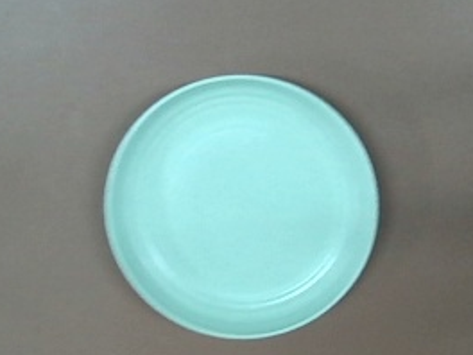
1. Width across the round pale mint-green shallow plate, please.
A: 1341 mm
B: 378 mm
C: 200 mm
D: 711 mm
C: 200 mm
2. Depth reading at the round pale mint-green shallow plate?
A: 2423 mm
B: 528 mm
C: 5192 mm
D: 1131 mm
B: 528 mm
